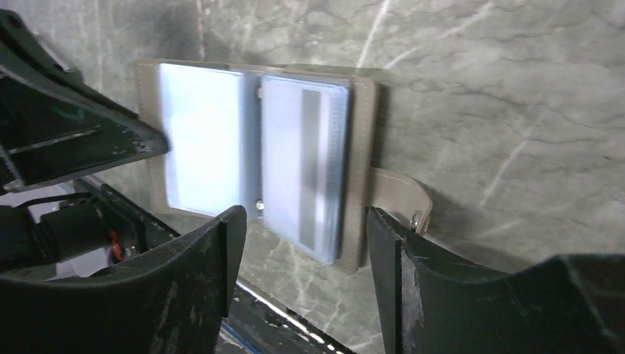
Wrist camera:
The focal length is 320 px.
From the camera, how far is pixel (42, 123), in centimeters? 18.5 cm
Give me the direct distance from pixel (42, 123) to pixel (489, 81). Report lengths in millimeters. 235 mm
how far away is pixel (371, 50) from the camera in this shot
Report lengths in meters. 0.143 m
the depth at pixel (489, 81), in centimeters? 11.8 cm
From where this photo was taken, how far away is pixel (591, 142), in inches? 4.1 in
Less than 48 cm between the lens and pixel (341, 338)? yes
